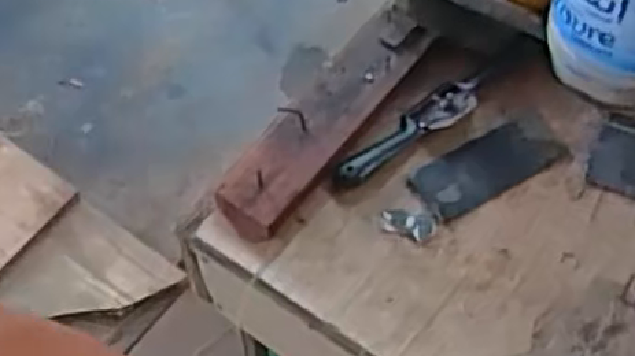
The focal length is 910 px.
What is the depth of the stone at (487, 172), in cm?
65.8
